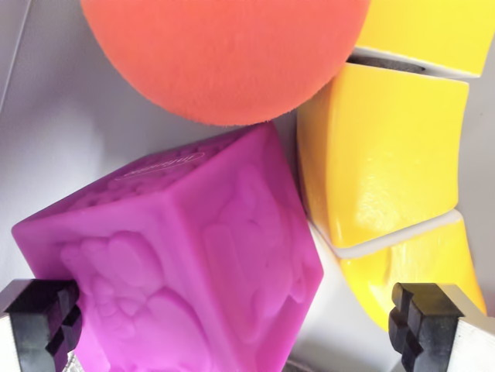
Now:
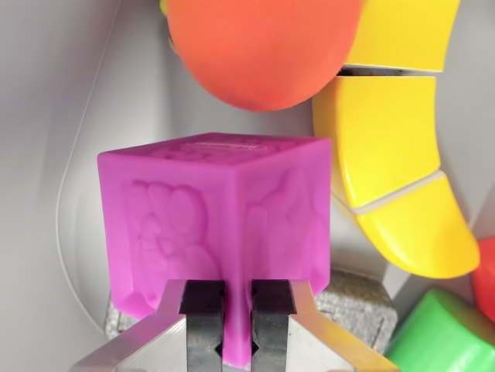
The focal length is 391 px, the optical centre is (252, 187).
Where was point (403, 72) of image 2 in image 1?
[426, 70]
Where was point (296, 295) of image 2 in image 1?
on the gripper
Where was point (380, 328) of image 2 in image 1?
out of view
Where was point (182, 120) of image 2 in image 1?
[129, 133]
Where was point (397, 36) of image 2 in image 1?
[424, 18]
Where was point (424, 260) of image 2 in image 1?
hidden
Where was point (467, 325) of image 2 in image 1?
out of view
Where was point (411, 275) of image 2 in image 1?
hidden
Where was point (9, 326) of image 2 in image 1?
out of view
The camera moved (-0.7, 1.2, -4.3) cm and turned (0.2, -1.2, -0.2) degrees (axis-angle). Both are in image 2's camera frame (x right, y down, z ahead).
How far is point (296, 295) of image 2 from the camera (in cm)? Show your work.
In image 1: it moves with the camera, so can't triangulate
Depth ≈ 9.9 cm
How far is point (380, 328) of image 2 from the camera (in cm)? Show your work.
In image 1: out of view, so can't triangulate
Depth ≈ 17.8 cm
